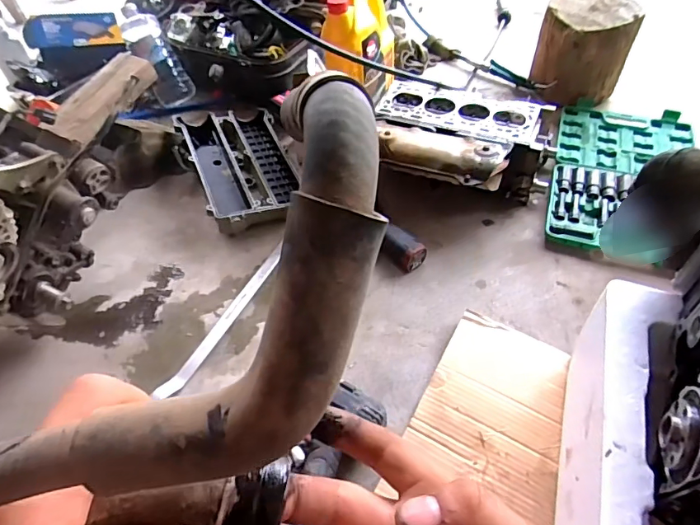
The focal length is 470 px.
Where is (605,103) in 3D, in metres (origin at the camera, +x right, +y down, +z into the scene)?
(0.685, -0.427, 1.214)

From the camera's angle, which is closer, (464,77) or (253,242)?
(253,242)

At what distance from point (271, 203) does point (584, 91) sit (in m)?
0.830

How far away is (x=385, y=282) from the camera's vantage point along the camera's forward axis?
0.872 m

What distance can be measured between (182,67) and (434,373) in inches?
40.41

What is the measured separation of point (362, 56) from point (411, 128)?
240mm

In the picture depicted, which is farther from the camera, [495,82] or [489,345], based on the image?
[495,82]

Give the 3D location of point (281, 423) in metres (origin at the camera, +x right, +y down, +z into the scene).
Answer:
(-0.014, 0.033, 0.098)

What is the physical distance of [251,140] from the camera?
1133mm

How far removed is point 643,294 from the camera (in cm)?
62.9

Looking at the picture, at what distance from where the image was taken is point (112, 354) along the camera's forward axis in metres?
0.810

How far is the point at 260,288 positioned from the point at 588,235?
632 mm

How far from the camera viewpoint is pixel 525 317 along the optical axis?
0.818 metres

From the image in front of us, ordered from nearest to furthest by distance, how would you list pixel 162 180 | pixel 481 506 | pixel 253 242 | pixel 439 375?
pixel 481 506 → pixel 439 375 → pixel 253 242 → pixel 162 180

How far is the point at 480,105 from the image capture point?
0.992m

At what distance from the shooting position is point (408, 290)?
845 millimetres

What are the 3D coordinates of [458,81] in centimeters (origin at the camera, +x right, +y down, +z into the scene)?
(30.4, -51.0, 128.8)

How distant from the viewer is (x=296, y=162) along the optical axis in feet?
3.550

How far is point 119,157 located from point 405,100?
64.7cm

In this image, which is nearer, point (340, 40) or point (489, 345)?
point (489, 345)

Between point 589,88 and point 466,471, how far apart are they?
0.971 m

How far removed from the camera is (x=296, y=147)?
3.582 feet

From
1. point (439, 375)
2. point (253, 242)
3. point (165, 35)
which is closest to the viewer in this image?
point (439, 375)
